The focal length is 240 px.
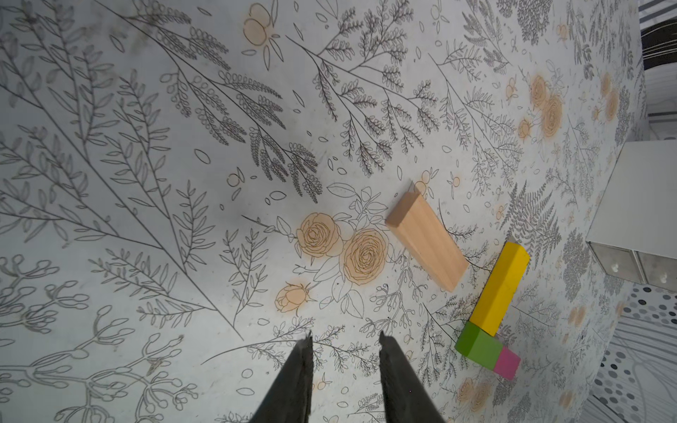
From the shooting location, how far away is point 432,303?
0.215 meters

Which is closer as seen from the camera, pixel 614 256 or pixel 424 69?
pixel 424 69

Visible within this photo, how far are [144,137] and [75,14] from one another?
0.042 m

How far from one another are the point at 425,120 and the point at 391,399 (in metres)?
0.163

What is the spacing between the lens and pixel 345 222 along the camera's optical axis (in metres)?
0.157

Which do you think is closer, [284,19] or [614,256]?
[284,19]

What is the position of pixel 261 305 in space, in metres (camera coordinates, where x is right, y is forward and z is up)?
(-0.046, 0.139, -0.051)

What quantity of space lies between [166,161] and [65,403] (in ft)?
0.358

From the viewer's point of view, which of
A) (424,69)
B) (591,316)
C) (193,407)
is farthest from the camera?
(591,316)

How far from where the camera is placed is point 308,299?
6.04 inches

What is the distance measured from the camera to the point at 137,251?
10.7 cm

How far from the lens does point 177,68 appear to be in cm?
10.3

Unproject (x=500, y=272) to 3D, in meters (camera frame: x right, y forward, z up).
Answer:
(0.166, 0.247, -0.059)

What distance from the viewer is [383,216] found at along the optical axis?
172 mm

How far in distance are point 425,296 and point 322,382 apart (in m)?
0.106

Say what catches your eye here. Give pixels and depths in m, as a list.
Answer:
- tan block (426, 241): 0.177 m

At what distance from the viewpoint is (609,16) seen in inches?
11.23

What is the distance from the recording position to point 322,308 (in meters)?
0.159
